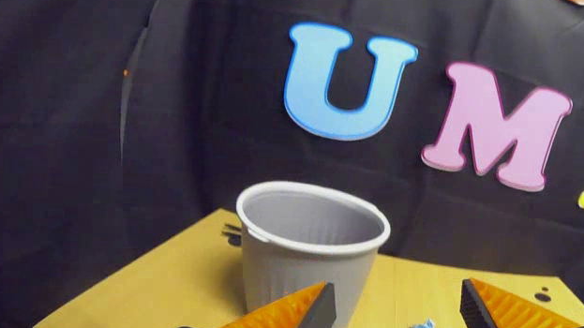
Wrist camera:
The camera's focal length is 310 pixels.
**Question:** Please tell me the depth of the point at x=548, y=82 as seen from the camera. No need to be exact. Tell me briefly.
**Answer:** Depth: 17 in.

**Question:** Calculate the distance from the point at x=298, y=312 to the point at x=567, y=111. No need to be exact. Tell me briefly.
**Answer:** Close to 27 in.

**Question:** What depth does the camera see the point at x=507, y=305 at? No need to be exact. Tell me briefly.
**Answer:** 3 in or so.

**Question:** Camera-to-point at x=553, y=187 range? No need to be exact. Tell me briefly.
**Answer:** It's about 19 in away.

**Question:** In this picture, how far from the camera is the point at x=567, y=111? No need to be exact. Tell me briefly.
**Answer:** Looks like 17 in.

